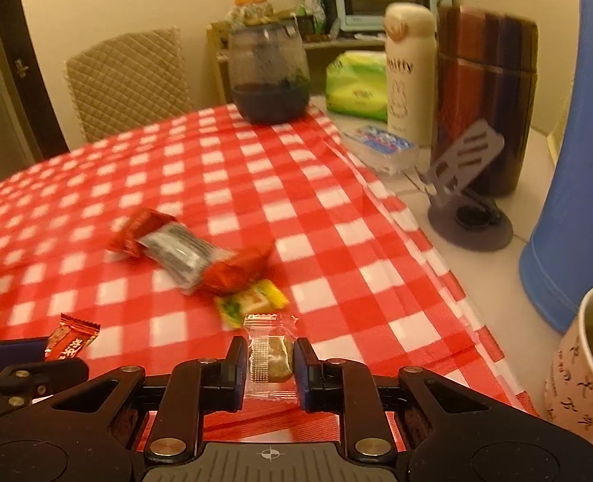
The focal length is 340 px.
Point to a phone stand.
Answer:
(465, 191)

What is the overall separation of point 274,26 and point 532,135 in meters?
0.455

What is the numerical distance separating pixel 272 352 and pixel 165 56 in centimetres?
119.6

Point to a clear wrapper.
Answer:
(271, 354)

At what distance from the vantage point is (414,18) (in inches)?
13.11

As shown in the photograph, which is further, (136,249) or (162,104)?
(162,104)

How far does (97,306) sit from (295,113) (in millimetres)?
402

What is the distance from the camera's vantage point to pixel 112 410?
62 millimetres

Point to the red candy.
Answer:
[72, 343]

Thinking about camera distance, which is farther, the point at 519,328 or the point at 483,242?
the point at 483,242

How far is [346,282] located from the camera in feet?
0.863

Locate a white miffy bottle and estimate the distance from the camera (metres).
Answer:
(409, 69), 0.375 metres

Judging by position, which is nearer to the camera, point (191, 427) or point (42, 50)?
point (191, 427)

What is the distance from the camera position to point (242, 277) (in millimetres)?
244

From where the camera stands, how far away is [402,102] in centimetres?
40.8

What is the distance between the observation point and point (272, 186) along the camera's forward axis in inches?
14.67

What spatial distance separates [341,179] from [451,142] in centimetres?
13.0

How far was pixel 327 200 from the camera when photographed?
344 mm

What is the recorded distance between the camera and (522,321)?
218 millimetres

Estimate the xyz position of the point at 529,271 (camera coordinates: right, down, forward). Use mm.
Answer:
(189, 21, 237)

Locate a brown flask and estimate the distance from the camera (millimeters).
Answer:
(486, 93), 282 millimeters

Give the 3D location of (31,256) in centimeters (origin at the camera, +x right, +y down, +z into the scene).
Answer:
(-31.5, 1.4, 33.0)
